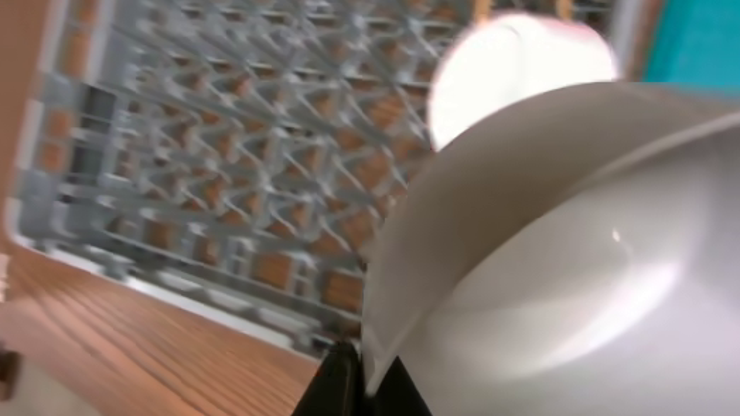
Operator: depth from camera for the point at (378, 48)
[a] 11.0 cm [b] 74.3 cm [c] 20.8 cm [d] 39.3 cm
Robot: [d]
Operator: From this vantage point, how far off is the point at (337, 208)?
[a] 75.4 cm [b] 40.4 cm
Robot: [b]
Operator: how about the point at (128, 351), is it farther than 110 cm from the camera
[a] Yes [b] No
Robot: [b]
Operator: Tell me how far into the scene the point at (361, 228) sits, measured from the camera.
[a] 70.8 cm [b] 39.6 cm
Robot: [b]
